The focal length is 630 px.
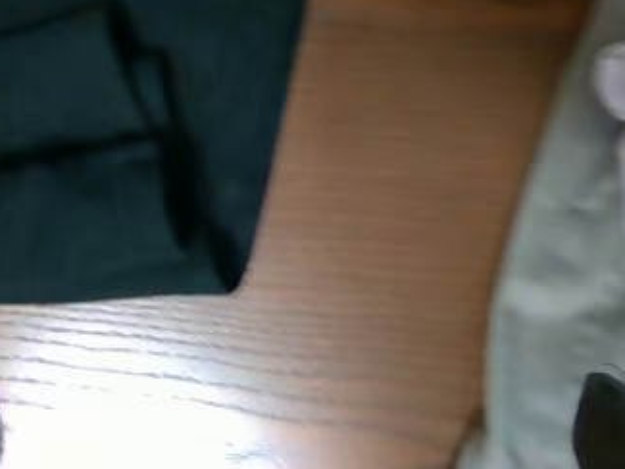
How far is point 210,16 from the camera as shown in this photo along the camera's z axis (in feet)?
0.800

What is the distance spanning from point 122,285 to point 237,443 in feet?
0.271

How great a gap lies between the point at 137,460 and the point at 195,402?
0.115 feet

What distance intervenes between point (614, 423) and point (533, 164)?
0.186m

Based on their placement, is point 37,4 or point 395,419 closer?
point 37,4

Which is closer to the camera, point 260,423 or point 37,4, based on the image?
point 37,4

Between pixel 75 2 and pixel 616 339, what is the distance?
251 mm

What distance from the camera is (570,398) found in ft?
0.827

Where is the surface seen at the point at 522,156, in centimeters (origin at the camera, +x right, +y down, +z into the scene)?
(8.6, -3.2, 26.0)

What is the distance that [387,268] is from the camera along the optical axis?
0.262m

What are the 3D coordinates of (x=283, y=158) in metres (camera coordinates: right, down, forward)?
(-0.012, -0.031, 0.254)

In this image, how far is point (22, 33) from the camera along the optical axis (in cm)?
23.9

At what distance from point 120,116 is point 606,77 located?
19.5 cm

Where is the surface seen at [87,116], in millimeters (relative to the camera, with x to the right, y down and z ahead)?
(-91, -48, 245)

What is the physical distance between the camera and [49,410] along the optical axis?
259 millimetres

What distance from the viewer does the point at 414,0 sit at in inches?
9.82

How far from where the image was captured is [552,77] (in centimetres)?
25.7

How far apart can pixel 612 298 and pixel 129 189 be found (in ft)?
0.647

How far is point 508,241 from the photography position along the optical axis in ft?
0.861

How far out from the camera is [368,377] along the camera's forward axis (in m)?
0.268
